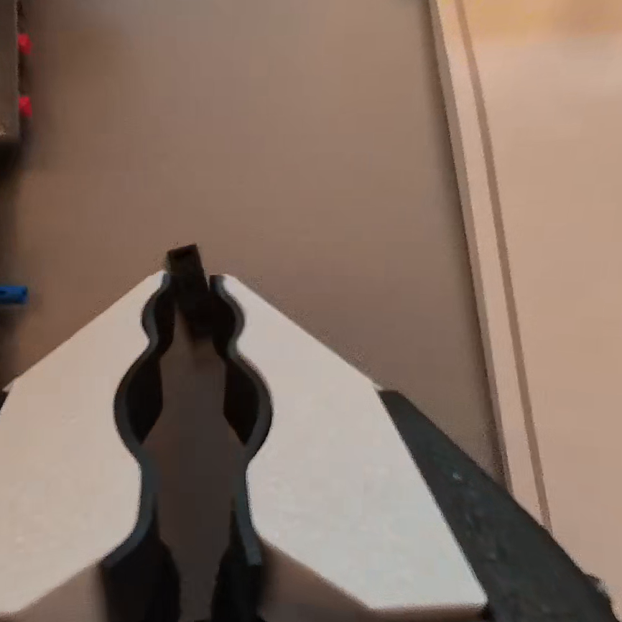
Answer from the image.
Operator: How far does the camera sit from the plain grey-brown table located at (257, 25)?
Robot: 16.2 cm.
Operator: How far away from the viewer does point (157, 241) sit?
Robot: 15.0 cm.
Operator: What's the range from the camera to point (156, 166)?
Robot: 15.3 cm.
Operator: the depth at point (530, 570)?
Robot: 7.2 cm.
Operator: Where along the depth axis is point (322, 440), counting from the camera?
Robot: 8.6 cm.
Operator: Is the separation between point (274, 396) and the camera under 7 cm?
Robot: No.
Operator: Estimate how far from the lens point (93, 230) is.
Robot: 14.7 cm.
